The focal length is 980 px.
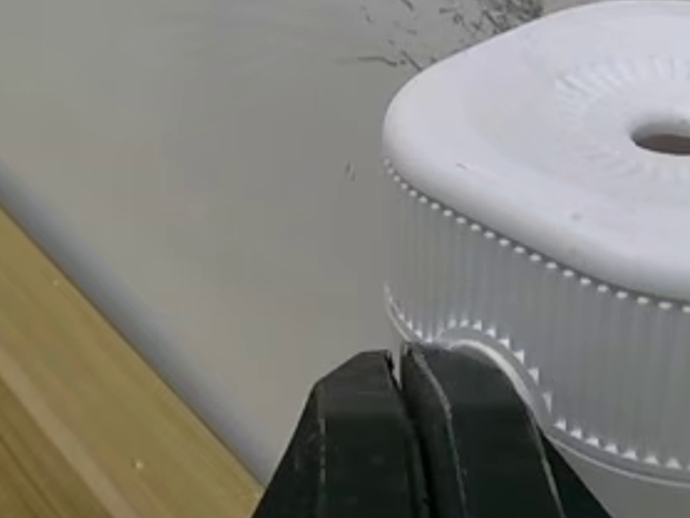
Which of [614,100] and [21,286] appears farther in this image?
[21,286]

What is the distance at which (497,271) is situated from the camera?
0.312 ft

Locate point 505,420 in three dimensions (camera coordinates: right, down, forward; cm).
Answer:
(1.3, 1.3, 7.8)

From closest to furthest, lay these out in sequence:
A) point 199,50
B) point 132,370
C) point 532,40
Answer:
point 532,40
point 199,50
point 132,370

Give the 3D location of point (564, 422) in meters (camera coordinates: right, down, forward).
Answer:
(0.020, 0.015, 0.091)

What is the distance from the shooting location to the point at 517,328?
0.307 ft

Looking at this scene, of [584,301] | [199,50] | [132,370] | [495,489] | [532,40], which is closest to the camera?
[495,489]

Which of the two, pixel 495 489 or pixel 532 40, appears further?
pixel 532 40

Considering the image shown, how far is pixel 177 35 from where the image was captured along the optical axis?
324 mm

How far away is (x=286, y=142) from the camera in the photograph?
0.29 m

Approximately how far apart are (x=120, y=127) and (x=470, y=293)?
315 millimetres

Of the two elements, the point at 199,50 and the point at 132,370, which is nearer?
the point at 199,50

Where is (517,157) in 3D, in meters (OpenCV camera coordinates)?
(0.017, -0.010, 0.099)

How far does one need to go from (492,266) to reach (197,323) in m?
0.31

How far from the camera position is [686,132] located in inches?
4.27

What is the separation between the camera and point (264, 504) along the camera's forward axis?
75mm

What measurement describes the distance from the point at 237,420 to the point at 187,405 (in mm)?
39

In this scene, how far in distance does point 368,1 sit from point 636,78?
0.454ft

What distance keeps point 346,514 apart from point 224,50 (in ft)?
0.82

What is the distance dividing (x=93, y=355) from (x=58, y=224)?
87 millimetres

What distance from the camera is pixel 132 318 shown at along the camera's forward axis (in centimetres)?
44.3

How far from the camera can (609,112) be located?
10.9cm

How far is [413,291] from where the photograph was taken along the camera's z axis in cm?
10.4
